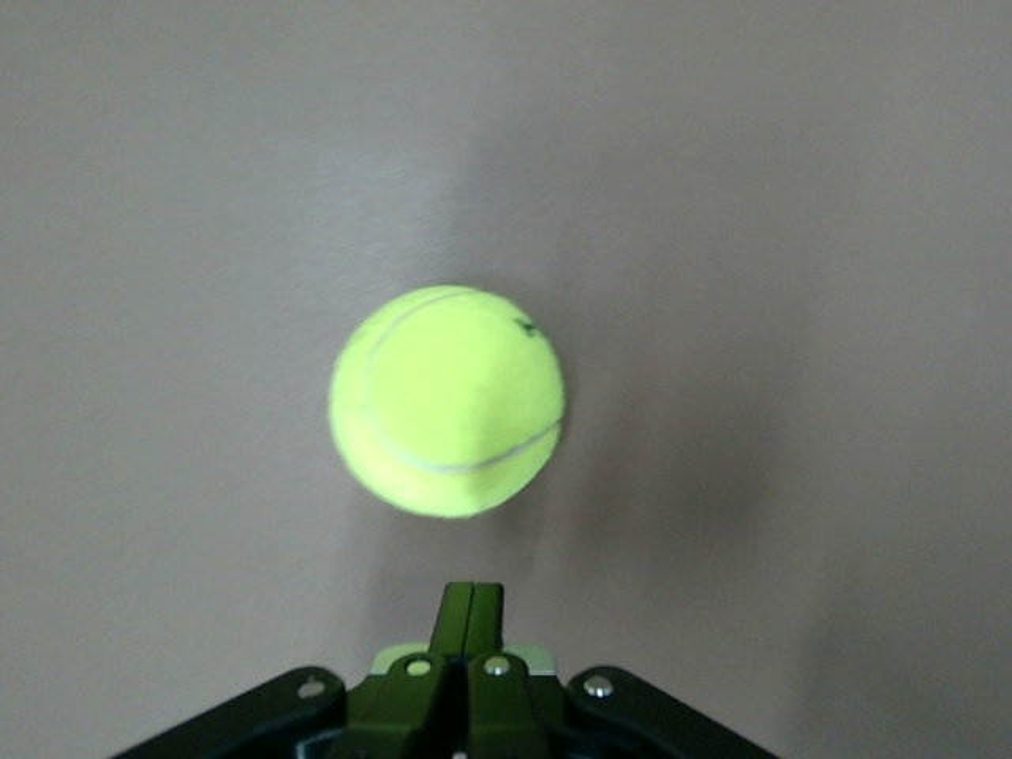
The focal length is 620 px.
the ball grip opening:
64 millimeters.
